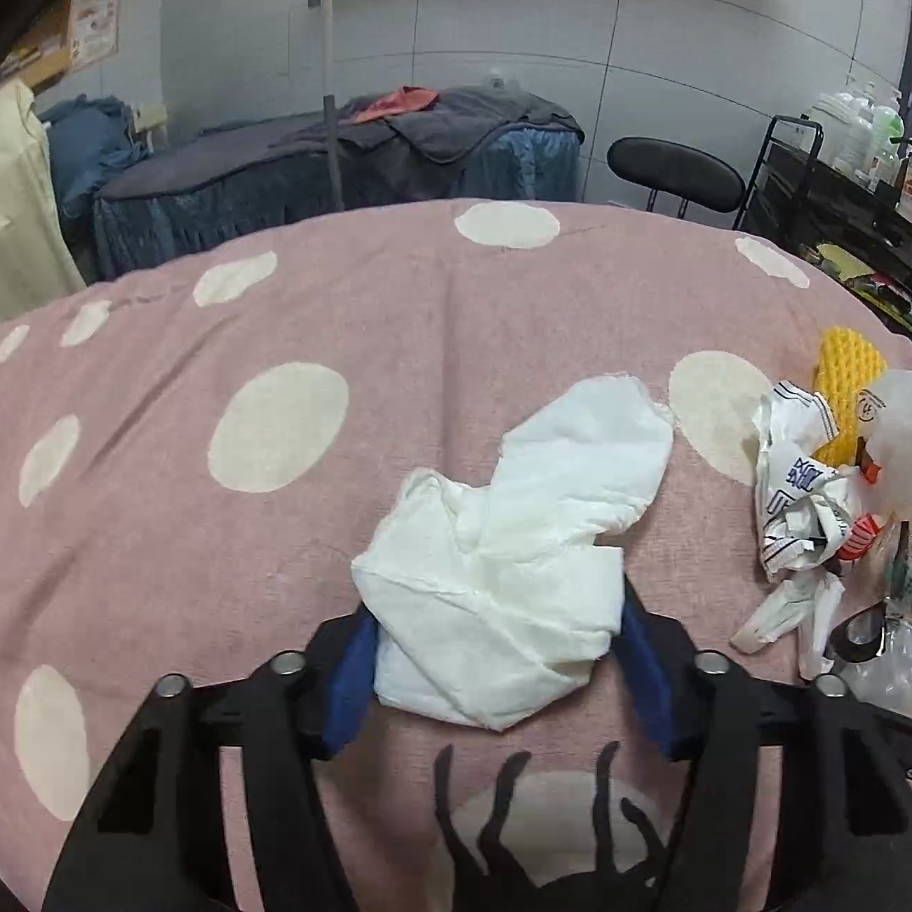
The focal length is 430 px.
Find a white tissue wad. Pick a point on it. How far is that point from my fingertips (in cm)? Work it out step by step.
Where the fingertips would meet: pixel (503, 583), depth ≈ 13.1 cm
White tissue wad: pixel (492, 590), depth ≈ 9.5 cm
Ahead = object depth - fingertip depth = 9.5 - 13.1 = -3.6 cm
Right of the fingertips ≈ -0.2 cm
Down from the fingertips ≈ -0.8 cm
Straight-line distance = √(ahead² + right² + down²) = √((-3.6)² + (-0.2)² + (-0.8)²) = 3.7 cm
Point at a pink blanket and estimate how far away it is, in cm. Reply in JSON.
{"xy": [172, 457], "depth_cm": 15.1}
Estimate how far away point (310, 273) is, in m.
0.23
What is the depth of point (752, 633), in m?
0.12
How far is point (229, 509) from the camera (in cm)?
13.8
